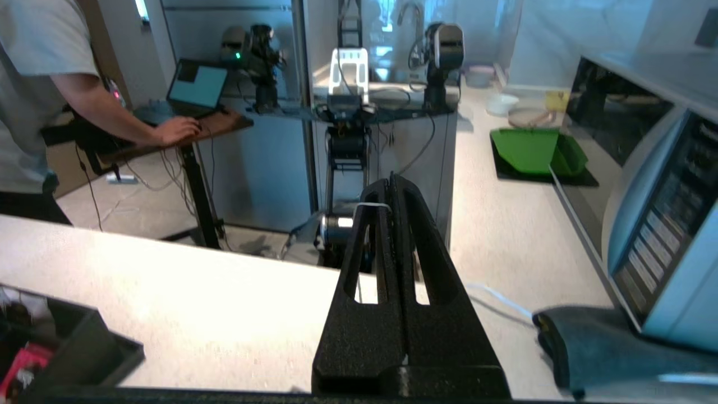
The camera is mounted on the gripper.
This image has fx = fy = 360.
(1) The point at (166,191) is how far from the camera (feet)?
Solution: 8 feet.
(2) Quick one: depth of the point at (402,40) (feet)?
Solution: 6 feet.
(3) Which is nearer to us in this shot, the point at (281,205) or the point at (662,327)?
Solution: The point at (662,327).
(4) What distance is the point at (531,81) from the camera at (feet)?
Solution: 5 feet.
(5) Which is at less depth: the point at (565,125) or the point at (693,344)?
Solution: The point at (693,344).
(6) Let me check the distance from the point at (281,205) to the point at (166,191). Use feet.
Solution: 3 feet.
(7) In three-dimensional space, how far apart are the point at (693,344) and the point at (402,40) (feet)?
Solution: 5 feet.
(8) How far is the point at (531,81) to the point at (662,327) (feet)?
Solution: 4 feet.
